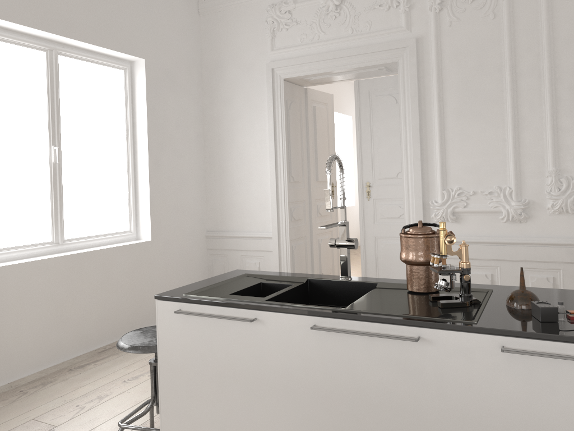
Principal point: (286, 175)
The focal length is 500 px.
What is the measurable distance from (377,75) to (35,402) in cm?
411

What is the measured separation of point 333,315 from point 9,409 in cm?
251

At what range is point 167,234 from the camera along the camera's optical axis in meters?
5.04

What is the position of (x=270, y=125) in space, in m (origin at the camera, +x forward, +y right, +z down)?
(5.16, -0.17, -0.52)

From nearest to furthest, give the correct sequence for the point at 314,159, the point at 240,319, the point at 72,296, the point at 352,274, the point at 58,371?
the point at 240,319 < the point at 58,371 < the point at 72,296 < the point at 314,159 < the point at 352,274

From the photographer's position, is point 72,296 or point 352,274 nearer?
point 72,296

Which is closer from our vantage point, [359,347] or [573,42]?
[359,347]

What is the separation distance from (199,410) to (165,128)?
349 centimetres

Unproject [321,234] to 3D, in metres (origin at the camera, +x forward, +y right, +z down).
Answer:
(5.82, 0.40, 0.69)

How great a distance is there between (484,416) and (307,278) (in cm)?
100

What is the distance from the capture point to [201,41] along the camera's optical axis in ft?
18.5

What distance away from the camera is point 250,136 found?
5.33m

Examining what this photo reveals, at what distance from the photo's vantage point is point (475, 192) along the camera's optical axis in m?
4.26

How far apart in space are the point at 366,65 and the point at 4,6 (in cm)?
303

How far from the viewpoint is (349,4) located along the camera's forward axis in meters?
4.79

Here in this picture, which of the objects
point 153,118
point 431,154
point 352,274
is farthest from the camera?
point 352,274

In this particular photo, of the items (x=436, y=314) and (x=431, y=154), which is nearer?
(x=436, y=314)

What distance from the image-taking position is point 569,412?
1.39 m

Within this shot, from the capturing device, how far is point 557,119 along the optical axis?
3.97 m

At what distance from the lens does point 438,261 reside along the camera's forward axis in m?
1.77

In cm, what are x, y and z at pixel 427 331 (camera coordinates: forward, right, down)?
(157, 44, 49)

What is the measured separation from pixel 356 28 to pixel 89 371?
12.2 feet

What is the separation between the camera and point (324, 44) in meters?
4.89
